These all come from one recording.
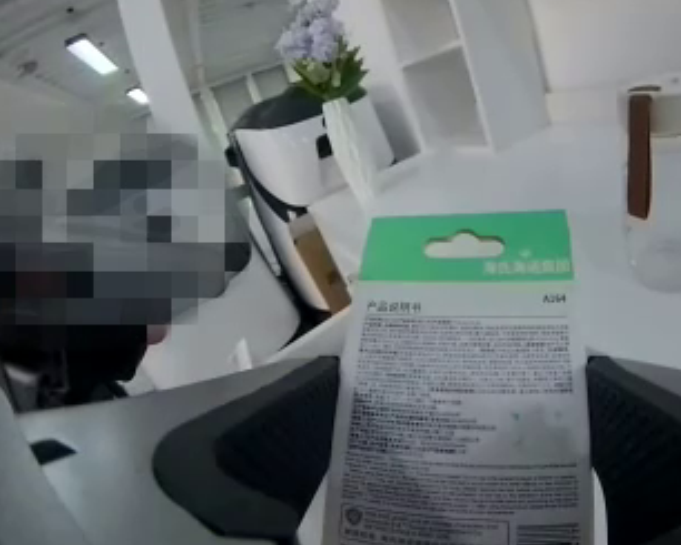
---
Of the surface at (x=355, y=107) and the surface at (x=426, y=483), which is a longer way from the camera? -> the surface at (x=355, y=107)
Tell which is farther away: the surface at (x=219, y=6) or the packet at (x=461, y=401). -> the surface at (x=219, y=6)
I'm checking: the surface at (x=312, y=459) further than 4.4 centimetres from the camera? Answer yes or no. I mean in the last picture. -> yes
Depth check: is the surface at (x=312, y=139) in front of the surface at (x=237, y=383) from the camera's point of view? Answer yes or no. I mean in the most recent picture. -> no
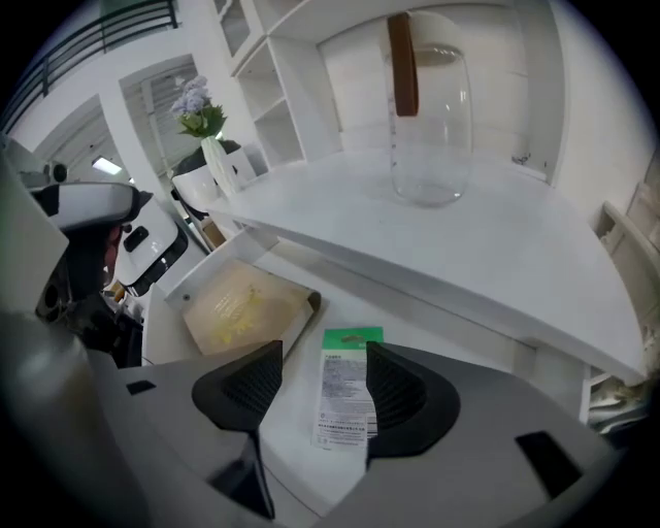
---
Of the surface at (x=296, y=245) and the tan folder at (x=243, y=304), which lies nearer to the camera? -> the tan folder at (x=243, y=304)
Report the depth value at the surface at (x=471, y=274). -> ~7.1 centimetres
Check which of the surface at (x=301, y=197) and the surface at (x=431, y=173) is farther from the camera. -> the surface at (x=301, y=197)
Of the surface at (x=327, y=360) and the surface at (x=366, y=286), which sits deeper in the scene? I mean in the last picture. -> the surface at (x=366, y=286)
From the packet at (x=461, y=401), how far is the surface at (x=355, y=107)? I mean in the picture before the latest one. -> ~126.2 centimetres
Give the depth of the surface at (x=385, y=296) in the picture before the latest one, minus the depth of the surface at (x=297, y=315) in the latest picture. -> -8.0 centimetres
